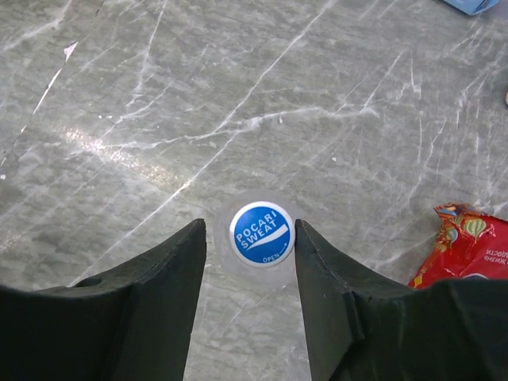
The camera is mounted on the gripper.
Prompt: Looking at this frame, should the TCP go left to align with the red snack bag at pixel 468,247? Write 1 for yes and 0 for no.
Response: 0

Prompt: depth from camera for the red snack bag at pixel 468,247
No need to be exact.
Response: About 31 cm.

